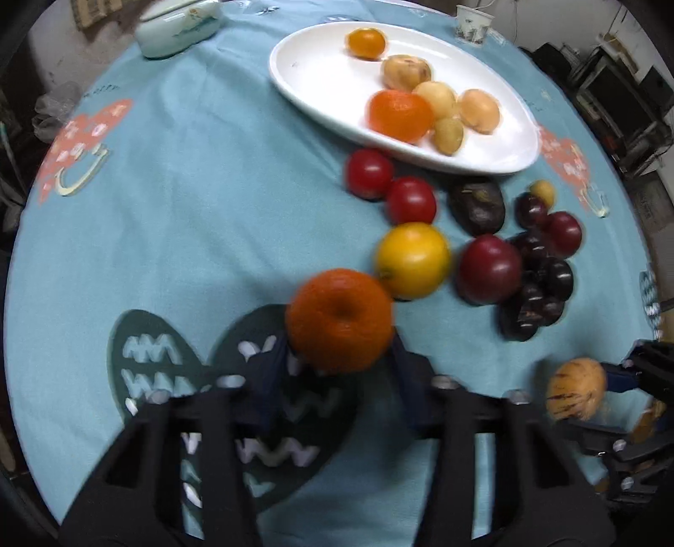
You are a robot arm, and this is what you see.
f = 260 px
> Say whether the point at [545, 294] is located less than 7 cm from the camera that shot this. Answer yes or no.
no
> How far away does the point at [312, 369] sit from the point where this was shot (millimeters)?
117 mm
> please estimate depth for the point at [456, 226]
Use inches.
6.1 in
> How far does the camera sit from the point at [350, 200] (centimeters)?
15.0 cm
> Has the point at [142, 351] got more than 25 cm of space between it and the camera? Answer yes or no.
no
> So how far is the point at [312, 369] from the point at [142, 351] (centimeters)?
9.5 cm
